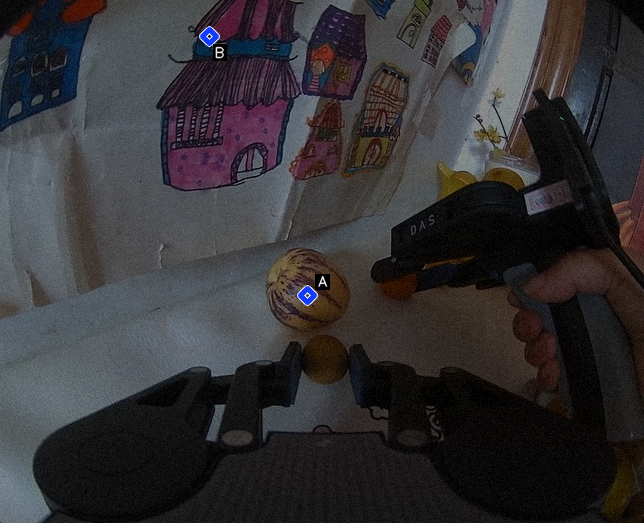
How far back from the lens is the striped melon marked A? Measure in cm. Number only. 16.5
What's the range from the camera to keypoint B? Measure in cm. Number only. 9.2
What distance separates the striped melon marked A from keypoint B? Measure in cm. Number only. 14.4
